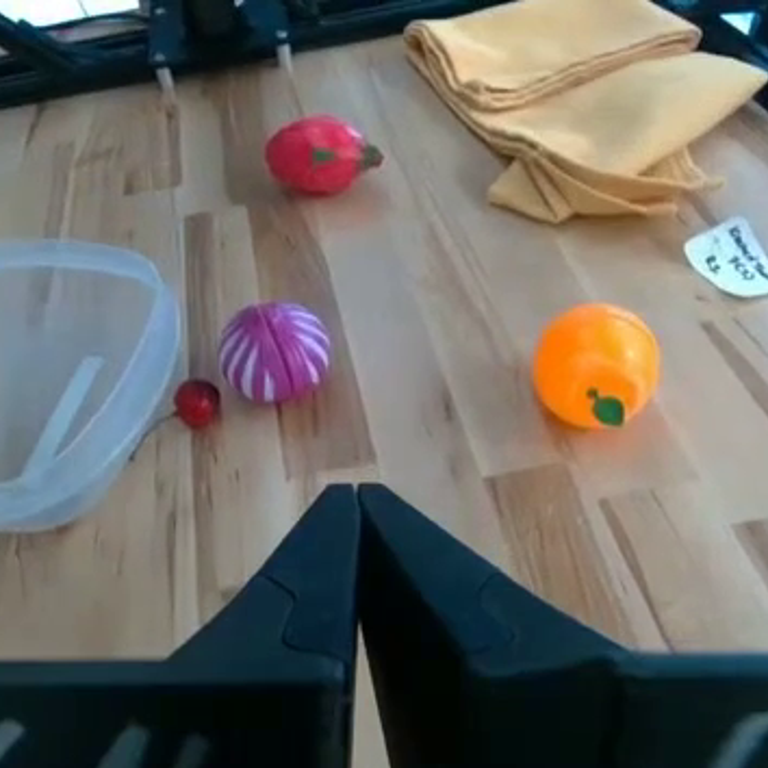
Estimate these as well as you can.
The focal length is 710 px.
Query: What's the camera depth reading for the magenta striped fruit at (274, 343)?
Result: 34.8 cm
Query: How far laterally do the gripper fingers have to travel to be aligned with the orange fruit at (597, 356)?
Result: 12.0 cm right
Query: How far is the magenta striped fruit at (274, 343) displaced sideways from the gripper fingers?
Result: 2.1 cm left
Query: What's the approach distance from the fingertips to the orange fruit at (597, 356)?
Result: 19.6 cm
Query: Looking through the gripper camera, what's the vertical distance between the gripper's aim line and the red fruit at (317, 152)?
Result: 4.0 cm up
Query: Along the viewing direction, how far away is the red fruit at (317, 152)?
Result: 46.1 cm
